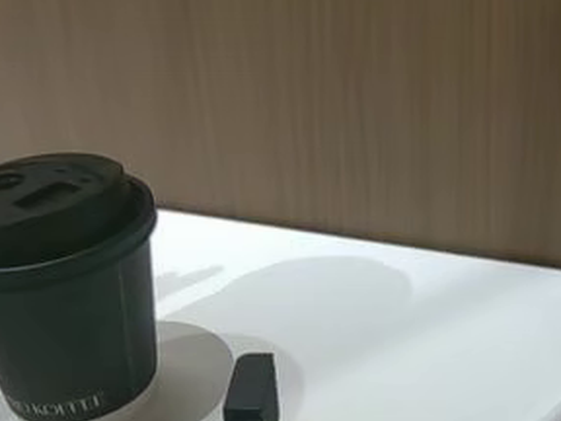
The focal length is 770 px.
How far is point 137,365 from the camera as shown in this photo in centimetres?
34.2

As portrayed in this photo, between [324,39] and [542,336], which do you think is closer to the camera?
[542,336]

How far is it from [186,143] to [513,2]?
0.231m

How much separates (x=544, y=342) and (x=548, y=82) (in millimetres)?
135

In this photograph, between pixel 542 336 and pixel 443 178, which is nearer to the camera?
pixel 542 336

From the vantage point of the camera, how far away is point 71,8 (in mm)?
500

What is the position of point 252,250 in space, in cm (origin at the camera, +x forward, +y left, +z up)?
(48.4, 1.6, -2.5)

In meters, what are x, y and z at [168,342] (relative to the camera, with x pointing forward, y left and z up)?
(0.406, 0.057, -0.068)

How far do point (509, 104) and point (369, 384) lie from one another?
168 mm

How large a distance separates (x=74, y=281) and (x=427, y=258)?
0.741 ft

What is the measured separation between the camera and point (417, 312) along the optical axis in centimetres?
40.7

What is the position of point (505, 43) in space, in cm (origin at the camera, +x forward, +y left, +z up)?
(38.8, -11.7, 8.7)

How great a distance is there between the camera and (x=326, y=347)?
0.387m

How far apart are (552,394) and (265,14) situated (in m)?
0.258

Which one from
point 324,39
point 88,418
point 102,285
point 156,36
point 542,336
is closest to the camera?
point 102,285

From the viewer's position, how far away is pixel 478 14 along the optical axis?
38.7 centimetres

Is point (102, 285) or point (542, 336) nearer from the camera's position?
point (102, 285)

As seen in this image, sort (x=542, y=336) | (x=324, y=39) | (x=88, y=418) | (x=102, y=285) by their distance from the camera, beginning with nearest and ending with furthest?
(x=102, y=285) → (x=88, y=418) → (x=542, y=336) → (x=324, y=39)

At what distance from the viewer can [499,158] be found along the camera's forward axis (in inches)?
16.51

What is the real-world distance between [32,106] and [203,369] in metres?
0.264

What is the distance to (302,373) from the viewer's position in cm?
37.2

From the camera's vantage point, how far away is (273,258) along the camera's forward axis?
0.474 m

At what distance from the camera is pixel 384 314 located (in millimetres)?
408
